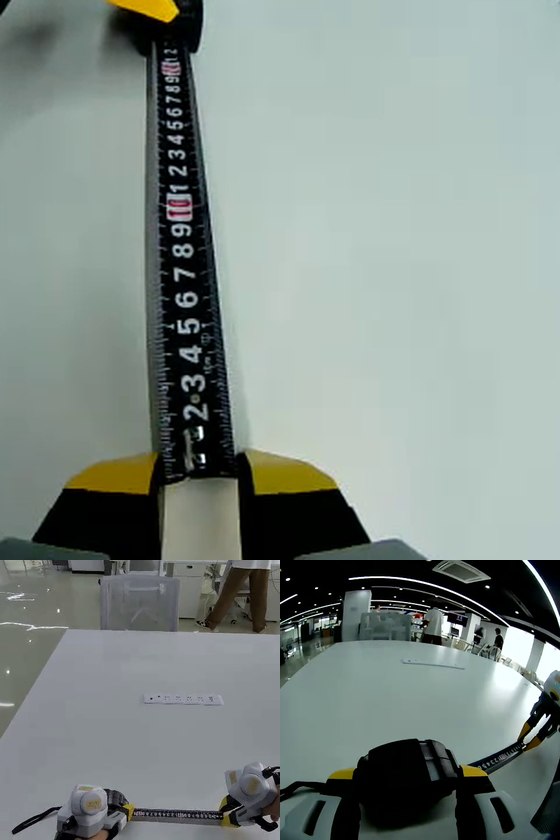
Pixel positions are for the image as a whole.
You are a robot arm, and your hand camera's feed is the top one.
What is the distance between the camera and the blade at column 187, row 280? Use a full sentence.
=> Seen from the camera, the blade at column 187, row 280 lies at a depth of 13.3 cm.
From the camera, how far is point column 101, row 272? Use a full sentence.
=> The range from the camera to point column 101, row 272 is 14.7 cm.
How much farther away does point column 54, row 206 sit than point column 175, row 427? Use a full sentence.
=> The depth of point column 54, row 206 exceeds that of point column 175, row 427 by 4.3 cm.
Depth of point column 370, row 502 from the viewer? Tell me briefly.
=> Point column 370, row 502 is at a depth of 13.0 cm.
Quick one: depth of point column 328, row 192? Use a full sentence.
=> The range from the camera to point column 328, row 192 is 18.1 cm.
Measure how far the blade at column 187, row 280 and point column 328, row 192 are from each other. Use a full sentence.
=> A string stretched from the blade at column 187, row 280 to point column 328, row 192 would measure 8.5 cm.
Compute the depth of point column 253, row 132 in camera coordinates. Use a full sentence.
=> From the lens, point column 253, row 132 is about 19.0 cm away.
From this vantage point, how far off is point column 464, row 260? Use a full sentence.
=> The range from the camera to point column 464, row 260 is 18.1 cm.
